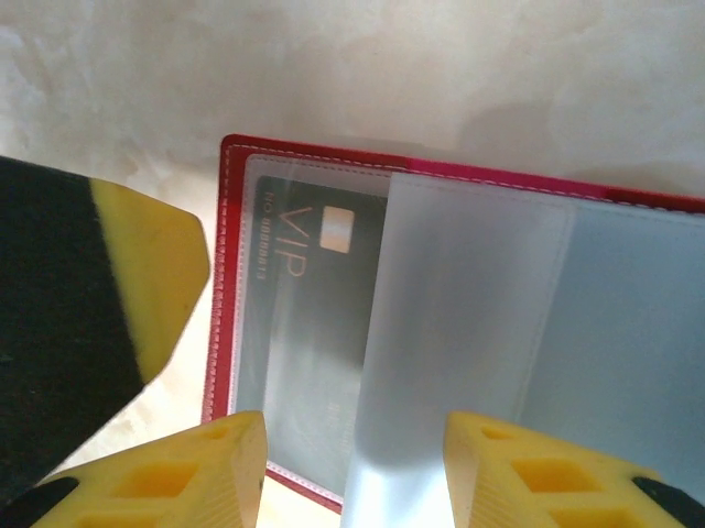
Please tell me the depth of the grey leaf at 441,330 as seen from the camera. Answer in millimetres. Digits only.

101

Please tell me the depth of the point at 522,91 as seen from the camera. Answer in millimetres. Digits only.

94

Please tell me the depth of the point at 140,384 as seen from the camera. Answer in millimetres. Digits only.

73

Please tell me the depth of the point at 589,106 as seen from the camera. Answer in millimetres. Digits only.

89

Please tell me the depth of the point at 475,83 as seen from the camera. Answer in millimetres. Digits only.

98

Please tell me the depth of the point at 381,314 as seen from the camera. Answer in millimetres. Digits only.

107

